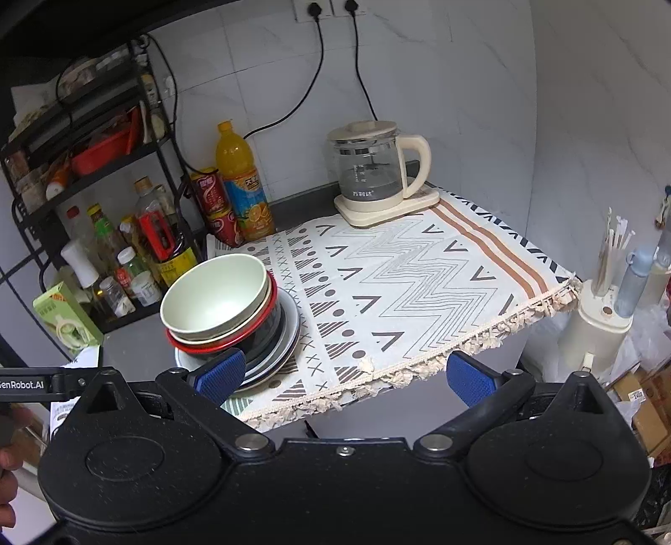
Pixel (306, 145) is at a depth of 71.3 centimetres.
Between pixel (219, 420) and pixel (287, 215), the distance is 72.3 centimetres.
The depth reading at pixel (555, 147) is 84.5 centimetres.
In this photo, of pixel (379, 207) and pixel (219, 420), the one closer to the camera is pixel (219, 420).
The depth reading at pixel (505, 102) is 80.0 centimetres.
